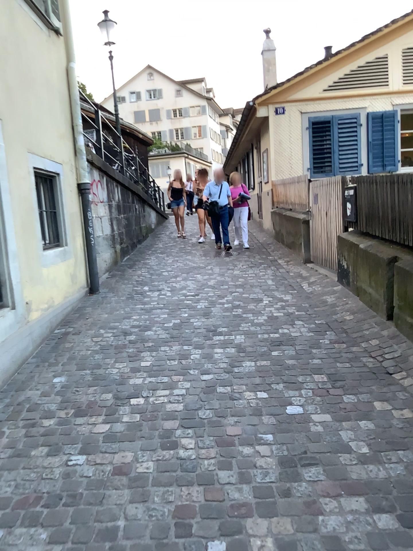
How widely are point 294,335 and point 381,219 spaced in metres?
1.41

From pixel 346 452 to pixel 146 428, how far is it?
1054 mm

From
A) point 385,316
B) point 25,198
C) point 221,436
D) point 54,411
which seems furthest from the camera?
point 385,316

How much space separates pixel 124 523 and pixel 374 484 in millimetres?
1081

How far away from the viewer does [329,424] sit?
250 cm

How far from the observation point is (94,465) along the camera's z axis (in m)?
2.20

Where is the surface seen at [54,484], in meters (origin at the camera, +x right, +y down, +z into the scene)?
(-0.69, 0.97, 2.07)

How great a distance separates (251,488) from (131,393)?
46.4 inches

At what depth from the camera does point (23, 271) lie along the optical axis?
366cm

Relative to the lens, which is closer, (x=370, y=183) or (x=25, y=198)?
(x=25, y=198)

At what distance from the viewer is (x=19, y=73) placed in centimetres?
377

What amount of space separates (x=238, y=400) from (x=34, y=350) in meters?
1.91

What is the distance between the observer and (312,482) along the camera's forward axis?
203 centimetres

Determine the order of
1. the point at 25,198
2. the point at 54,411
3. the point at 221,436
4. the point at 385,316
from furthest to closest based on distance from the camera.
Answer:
the point at 385,316 > the point at 25,198 > the point at 54,411 > the point at 221,436

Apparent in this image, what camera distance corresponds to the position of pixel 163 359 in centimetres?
351

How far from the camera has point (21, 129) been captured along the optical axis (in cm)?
379

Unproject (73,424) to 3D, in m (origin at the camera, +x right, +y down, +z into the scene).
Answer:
(-0.75, 0.88, 2.60)

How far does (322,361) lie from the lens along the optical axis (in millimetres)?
3344

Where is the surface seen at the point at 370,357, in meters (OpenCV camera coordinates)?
(1.21, 0.65, 3.36)

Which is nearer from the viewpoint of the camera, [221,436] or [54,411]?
[221,436]

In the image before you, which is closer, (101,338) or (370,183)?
(101,338)

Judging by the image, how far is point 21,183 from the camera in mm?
3719

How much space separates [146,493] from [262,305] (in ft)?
10.1
